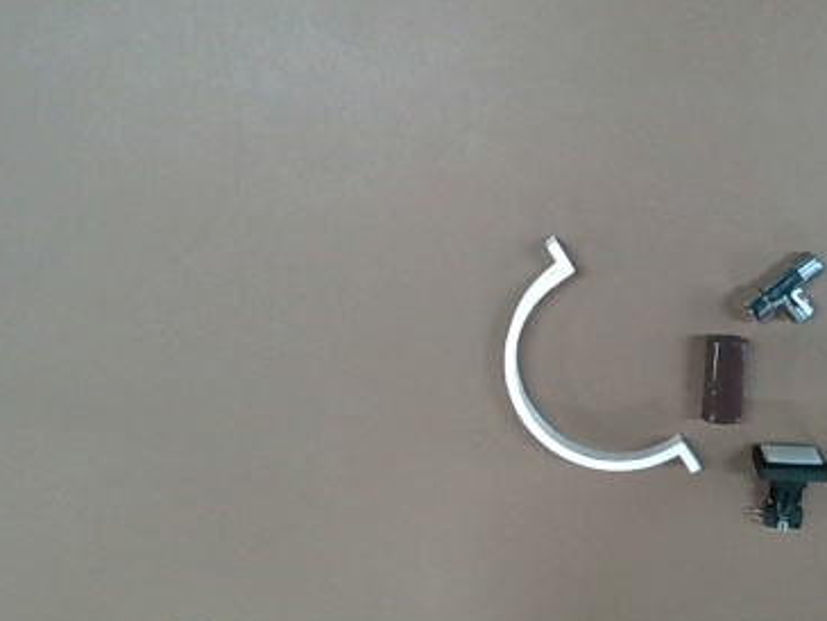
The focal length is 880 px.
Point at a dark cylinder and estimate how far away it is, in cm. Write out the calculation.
Position in the image: (721, 404)
Opposite edges: (721, 423), (727, 337)
Span in the image = sqrt((727 - 721)^2 + (423 - 337)^2) = 86 px
True span: about 6.2 cm
Distance from the camera = focal length * true span / span in the image = 880 * 6.2 / 86 = 63.4 cm
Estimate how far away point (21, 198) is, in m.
0.64
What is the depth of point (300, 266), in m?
0.65
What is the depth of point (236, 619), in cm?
70.8
